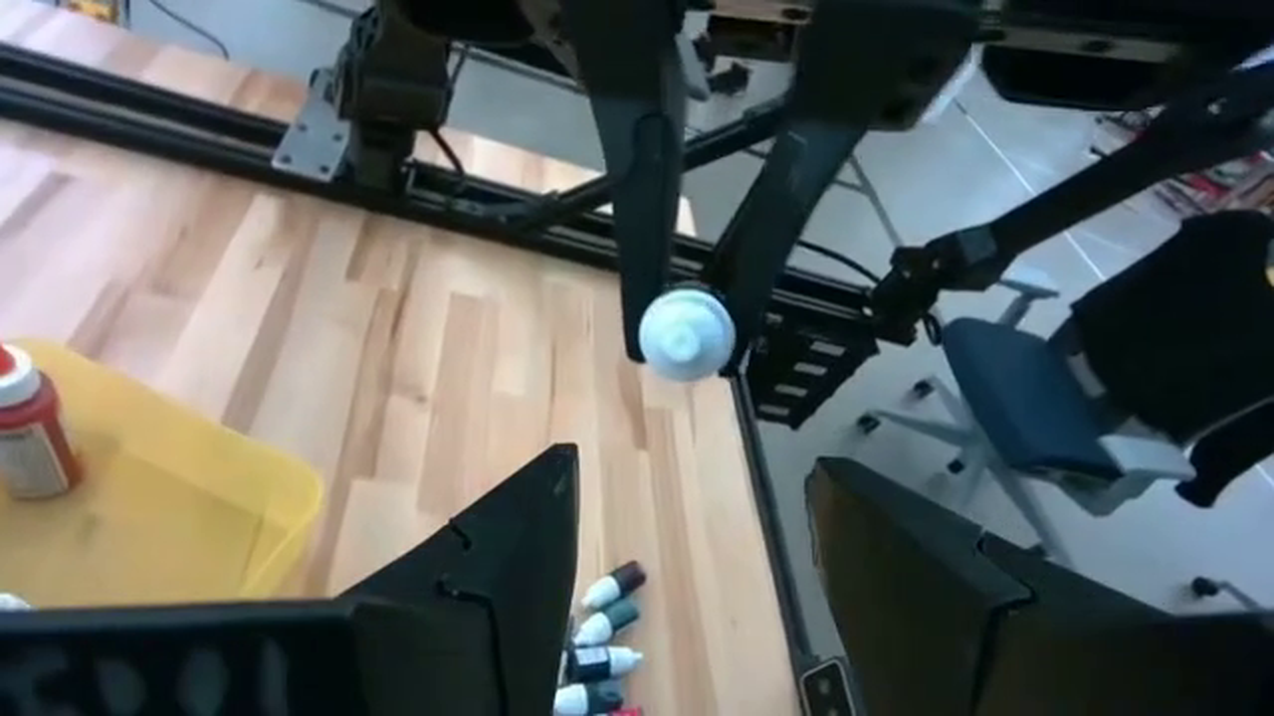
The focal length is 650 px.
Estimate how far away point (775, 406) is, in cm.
86.2
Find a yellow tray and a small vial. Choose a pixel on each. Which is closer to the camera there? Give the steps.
Yellow tray: pixel (180, 528), depth ≈ 37.1 cm
Small vial: pixel (618, 585), depth ≈ 43.6 cm
Compare the depths: 37.1 < 43.6
Answer: yellow tray
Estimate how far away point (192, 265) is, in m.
0.49
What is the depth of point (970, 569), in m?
0.07
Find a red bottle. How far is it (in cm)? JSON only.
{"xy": [36, 458], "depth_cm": 32.8}
